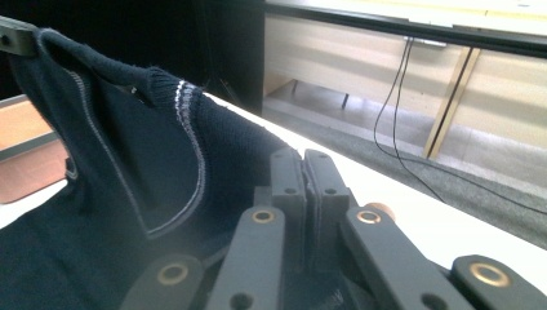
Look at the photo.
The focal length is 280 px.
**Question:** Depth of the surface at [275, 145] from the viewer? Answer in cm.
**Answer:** 12 cm

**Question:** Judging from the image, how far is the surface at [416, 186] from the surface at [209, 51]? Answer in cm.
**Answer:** 131 cm

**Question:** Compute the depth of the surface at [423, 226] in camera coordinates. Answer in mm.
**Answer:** 397 mm

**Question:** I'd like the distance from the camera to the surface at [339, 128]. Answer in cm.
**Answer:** 175 cm

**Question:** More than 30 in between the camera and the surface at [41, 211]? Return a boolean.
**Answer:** False

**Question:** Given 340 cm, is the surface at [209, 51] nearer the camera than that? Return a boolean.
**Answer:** True

